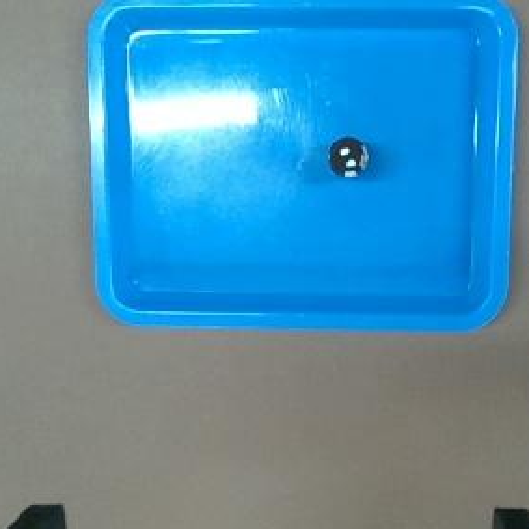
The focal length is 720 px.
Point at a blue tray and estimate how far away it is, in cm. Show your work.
Position in the image: (226, 90)
Edge pixels: (92, 160), (511, 160)
Size in the image = 511 - 92 = 419 px
Physical size ≈ 33.1 cm
Depth = focal length * physical size / size in the image = 720 * 33.1 / 419 = 56.9 cm
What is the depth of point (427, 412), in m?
0.625
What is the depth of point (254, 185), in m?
0.600
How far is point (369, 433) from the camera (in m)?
0.629
